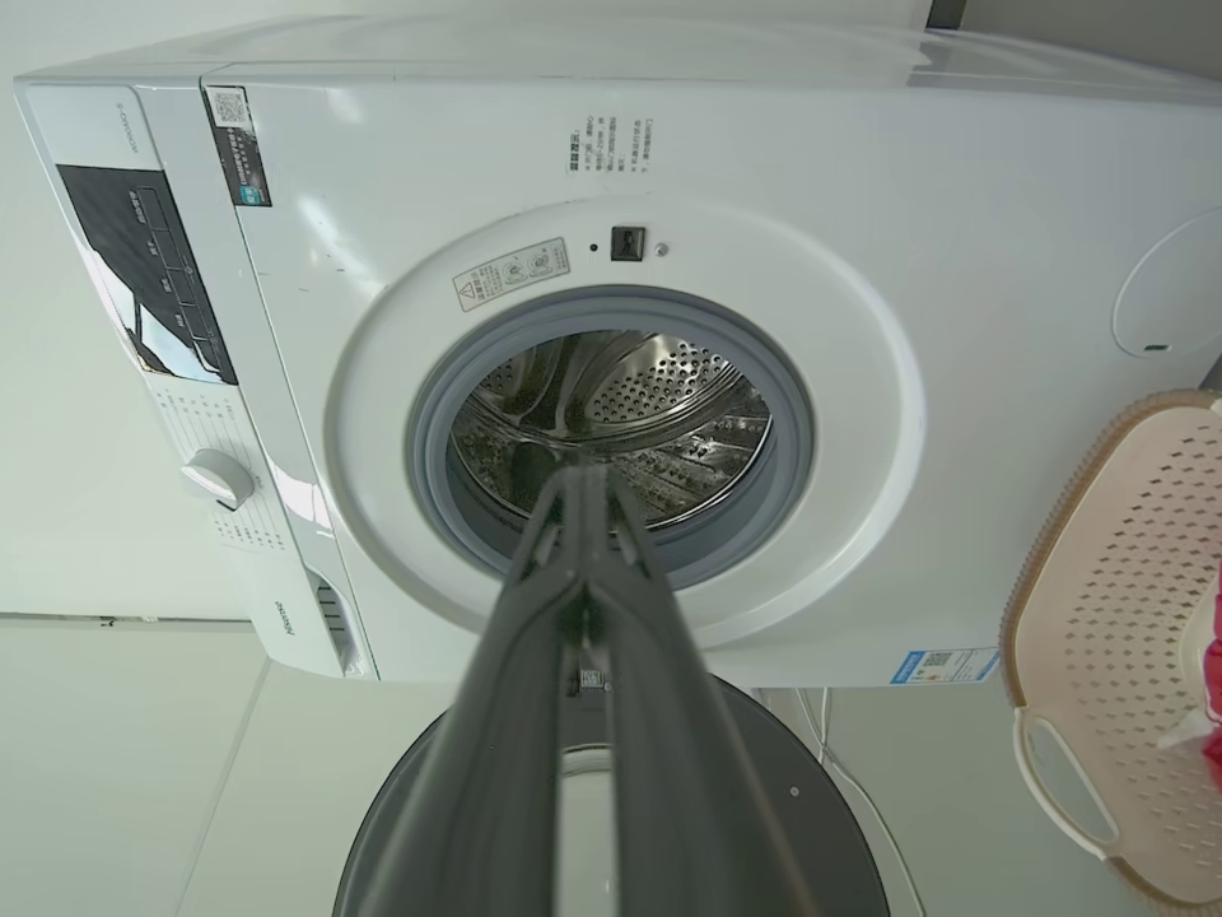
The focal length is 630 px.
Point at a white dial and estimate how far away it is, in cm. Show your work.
Pixel: (217, 473)
Edges: (196, 454), (246, 500)
Size in pixels = √((246 − 196)² + (500 − 454)²) = 68 px
Physical size ≈ 5.3 cm
Distance from the camera = focal length × physical size / size in pixels = 630 × 5.3 / 68 = 49.1 cm
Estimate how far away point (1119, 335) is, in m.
0.437
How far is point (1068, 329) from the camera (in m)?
0.434
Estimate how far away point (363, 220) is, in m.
0.386
